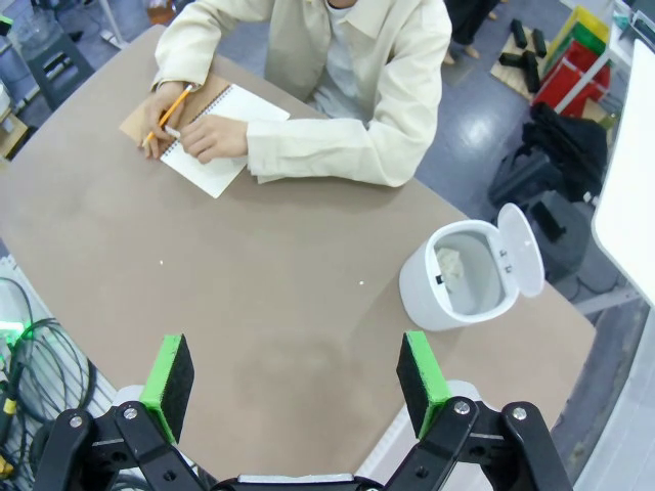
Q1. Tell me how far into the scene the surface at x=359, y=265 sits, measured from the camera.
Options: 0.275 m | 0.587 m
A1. 0.587 m

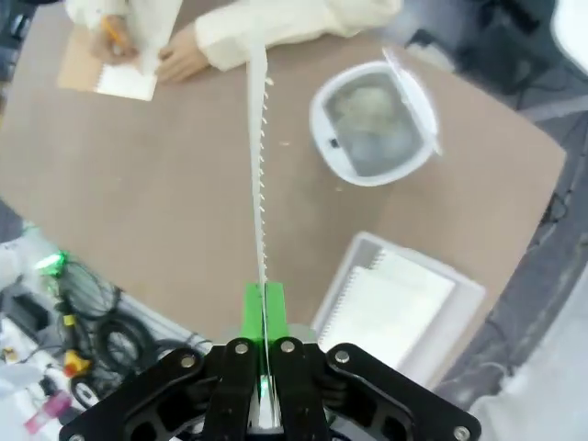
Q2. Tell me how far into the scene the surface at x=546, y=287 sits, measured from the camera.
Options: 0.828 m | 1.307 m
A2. 1.307 m

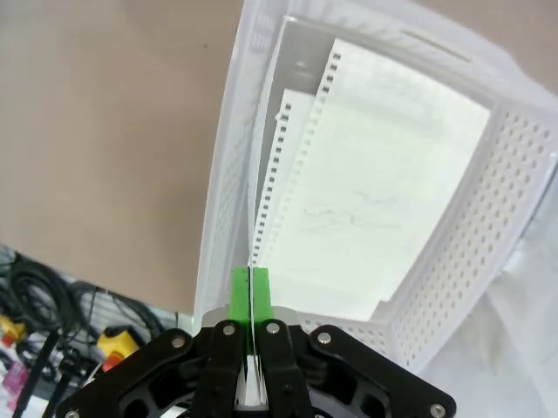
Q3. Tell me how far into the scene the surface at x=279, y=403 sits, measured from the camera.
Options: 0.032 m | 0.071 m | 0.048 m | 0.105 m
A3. 0.071 m

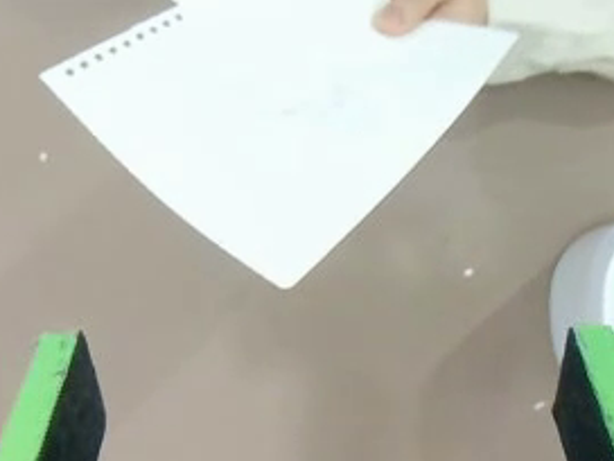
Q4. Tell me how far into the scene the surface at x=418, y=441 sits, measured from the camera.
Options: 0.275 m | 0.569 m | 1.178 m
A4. 0.569 m

